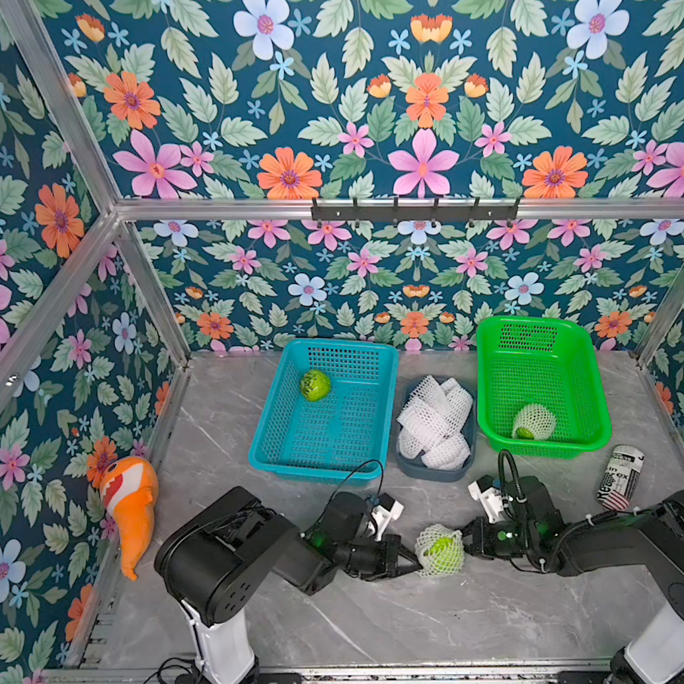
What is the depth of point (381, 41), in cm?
74.1
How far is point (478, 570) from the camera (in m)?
0.890
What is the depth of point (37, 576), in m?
0.779
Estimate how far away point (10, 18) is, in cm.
70.2
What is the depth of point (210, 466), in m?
1.024
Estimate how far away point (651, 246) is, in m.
1.031
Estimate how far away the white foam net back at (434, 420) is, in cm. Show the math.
Actual span ≈ 19.7 cm
Endpoints: (432, 464), (435, 376)
Apparent span = √((435 − 432)² + (464 − 376)²) = 88 px
Focal length ≈ 480 px
Depth = focal length × actual span ÷ apparent span = 480 × 19.7 ÷ 88 = 107.5 cm
